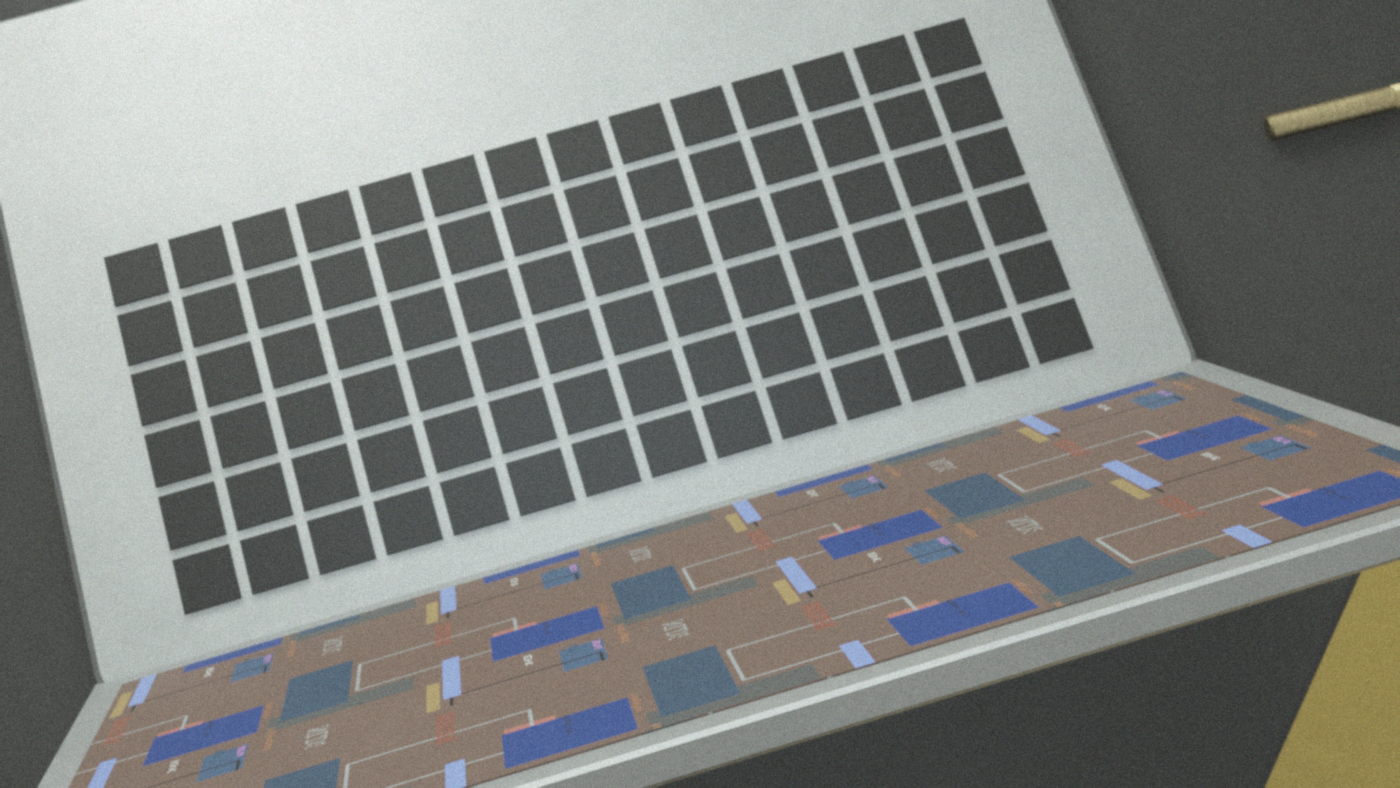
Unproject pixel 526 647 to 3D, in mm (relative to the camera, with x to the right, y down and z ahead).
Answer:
(-40, 59, 511)

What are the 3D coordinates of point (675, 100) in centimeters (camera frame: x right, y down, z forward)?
(-0.7, -8.7, 65.3)

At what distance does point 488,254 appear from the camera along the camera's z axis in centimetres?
63.7

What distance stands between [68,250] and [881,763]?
27.6 cm

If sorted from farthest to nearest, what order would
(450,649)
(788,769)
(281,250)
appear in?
(281,250) > (788,769) > (450,649)

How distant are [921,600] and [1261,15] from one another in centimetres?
29.3

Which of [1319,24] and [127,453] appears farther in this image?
[1319,24]

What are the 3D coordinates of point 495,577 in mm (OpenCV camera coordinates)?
(-55, 49, 592)

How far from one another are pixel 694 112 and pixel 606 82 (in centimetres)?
2.8

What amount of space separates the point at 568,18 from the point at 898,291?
0.132m

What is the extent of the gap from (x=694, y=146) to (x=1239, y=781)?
0.236 metres

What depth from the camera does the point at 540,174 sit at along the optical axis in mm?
645

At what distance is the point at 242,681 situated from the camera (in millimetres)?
554

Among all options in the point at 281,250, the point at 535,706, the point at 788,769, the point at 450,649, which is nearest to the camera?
the point at 535,706

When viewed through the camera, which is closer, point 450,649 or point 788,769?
point 450,649

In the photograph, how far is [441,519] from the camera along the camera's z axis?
0.611 meters

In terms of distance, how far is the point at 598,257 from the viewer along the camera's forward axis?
63.6 centimetres

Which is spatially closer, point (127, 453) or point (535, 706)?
point (535, 706)

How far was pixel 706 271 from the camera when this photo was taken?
635 mm

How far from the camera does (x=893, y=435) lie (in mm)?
616

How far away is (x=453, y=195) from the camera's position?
644mm

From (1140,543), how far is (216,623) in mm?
267

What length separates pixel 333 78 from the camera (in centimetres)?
65.9
